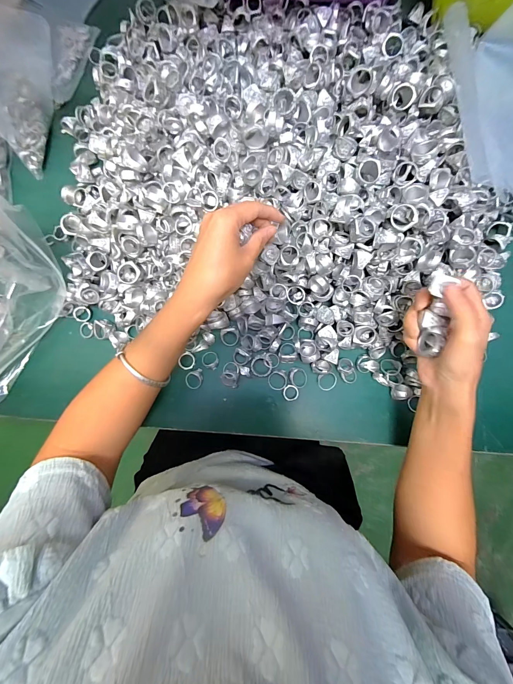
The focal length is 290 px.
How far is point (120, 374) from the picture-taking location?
0.28 meters

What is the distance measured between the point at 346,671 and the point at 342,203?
36.6 centimetres

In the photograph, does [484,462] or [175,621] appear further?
[484,462]

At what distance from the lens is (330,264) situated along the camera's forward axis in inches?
13.11

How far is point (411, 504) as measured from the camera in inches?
13.21

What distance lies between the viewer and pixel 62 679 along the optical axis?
14.8 cm

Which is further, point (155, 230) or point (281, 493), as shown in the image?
point (155, 230)

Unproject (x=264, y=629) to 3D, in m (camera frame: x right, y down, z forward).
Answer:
(0.005, 0.176, 0.178)

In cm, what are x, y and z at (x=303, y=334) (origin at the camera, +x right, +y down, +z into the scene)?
(6.5, -1.0, 40.0)

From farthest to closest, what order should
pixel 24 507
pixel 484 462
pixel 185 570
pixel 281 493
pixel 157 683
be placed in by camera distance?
pixel 484 462, pixel 281 493, pixel 24 507, pixel 185 570, pixel 157 683

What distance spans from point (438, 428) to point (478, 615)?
0.16 metres

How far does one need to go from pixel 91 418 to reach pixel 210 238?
0.20m

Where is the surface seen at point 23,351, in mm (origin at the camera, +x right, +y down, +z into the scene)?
(-312, 13, 391)

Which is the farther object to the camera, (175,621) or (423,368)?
(423,368)

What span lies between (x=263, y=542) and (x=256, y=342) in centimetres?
22.2

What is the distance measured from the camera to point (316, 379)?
39.1 cm

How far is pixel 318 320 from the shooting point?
1.244 feet

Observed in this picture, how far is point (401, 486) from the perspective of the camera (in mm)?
348

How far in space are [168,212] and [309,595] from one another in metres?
0.37

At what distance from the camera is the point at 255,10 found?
1.417 ft

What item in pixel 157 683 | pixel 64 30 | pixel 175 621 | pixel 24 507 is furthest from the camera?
pixel 64 30

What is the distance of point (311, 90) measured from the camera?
0.35 meters

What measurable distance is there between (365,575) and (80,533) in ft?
0.73
